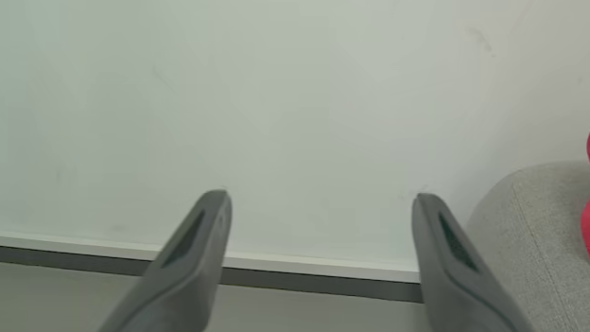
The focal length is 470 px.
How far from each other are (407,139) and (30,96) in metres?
0.556

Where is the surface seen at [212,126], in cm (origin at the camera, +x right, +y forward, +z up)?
(-11.9, 67.8, 5.7)

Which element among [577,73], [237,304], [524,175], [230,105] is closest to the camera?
[524,175]

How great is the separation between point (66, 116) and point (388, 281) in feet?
1.823

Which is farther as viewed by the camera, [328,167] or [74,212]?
[74,212]

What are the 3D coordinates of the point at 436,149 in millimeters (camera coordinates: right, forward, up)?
(193, 627, 22)

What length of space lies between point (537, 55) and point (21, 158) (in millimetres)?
777

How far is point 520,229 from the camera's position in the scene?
0.398 m

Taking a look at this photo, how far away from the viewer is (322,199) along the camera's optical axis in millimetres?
698

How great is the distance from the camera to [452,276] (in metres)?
0.082

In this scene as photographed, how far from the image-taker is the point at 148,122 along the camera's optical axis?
0.695m

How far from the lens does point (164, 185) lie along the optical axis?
743 mm

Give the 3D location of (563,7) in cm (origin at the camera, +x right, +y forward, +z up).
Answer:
(31.0, 51.5, 18.4)

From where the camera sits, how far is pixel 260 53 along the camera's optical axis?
615 mm

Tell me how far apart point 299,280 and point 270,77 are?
347 mm

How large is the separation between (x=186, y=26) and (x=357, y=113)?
9.85 inches

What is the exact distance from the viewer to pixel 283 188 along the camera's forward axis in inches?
27.70

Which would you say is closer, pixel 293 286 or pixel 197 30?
pixel 197 30

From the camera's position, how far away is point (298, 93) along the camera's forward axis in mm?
629

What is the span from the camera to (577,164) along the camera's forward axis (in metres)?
0.455

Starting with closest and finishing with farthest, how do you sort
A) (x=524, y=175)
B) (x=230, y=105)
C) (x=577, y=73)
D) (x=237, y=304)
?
(x=524, y=175)
(x=577, y=73)
(x=230, y=105)
(x=237, y=304)

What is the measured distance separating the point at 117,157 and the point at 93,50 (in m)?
0.164

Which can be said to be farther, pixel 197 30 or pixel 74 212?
pixel 74 212
